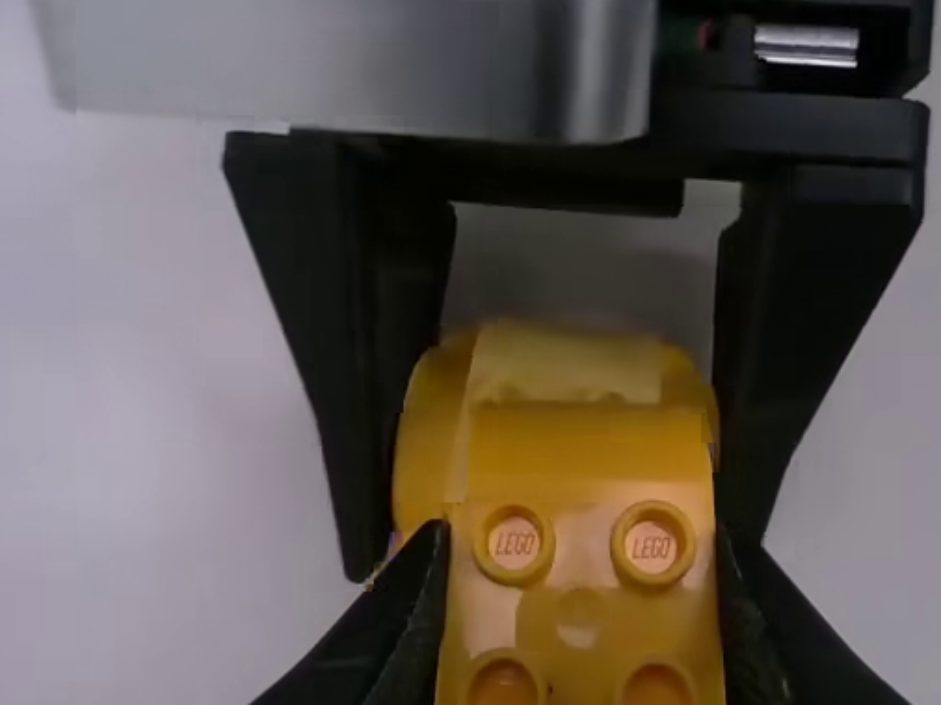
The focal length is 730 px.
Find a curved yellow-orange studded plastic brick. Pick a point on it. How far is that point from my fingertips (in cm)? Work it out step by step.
Where the fingertips would meet: at (572, 564), depth ≈ 9.5 cm
Curved yellow-orange studded plastic brick: at (558, 443), depth ≈ 9.5 cm
Ahead = object depth - fingertip depth = 9.5 - 9.5 = 0.0 cm
Right of the fingertips ≈ -0.2 cm
Down from the fingertips ≈ -1.6 cm
Total distance = √(ahead² + right² + down²) = √(0.0² + (-0.2)² + (-1.6)²) = 1.6 cm
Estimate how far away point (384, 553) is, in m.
0.133
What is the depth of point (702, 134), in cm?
9.1
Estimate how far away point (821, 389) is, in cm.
10.5
